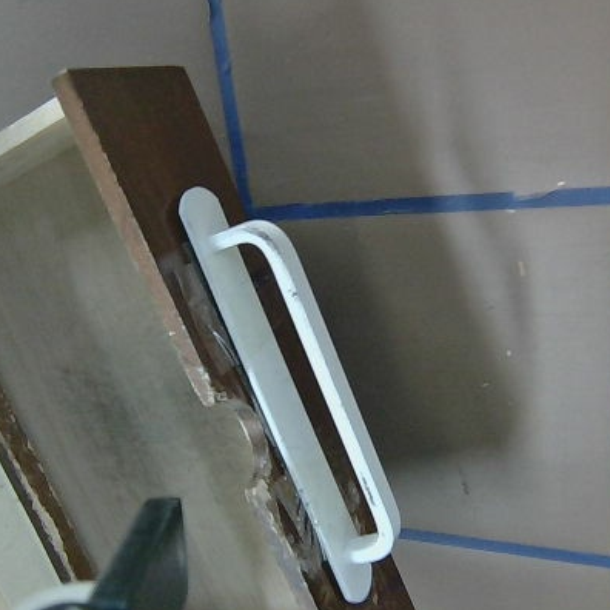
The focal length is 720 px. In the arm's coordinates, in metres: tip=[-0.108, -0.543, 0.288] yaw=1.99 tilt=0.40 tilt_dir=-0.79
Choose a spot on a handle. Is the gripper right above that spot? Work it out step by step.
Handle: pixel (351, 552)
Where the gripper would land: (564, 239)
Error right in the picture ≈ -0.067 m
Error up in the picture ≈ -0.118 m
Picture right, in the arm's axes = (cos(yaw), sin(yaw)) = (cos(1.99), sin(1.99)) = (-0.407, 0.913)
Picture up, in the arm's axes = (-sin(yaw), cos(yaw)) = (-0.913, -0.407)
Move = error right × picture right + error up × picture up = -0.067 × (-0.407, 0.913) + (-0.118) × (-0.913, -0.407) = (0.135, -0.013) m
Target = tip + move = (-0.108, -0.543) + (0.135, -0.013) = (0.027, -0.556) m
Length of the move = √(0.135² + (-0.013)²) = 0.136 m
Lined up (within 0.02 m)? 0.136 ≥ 0.02, so no
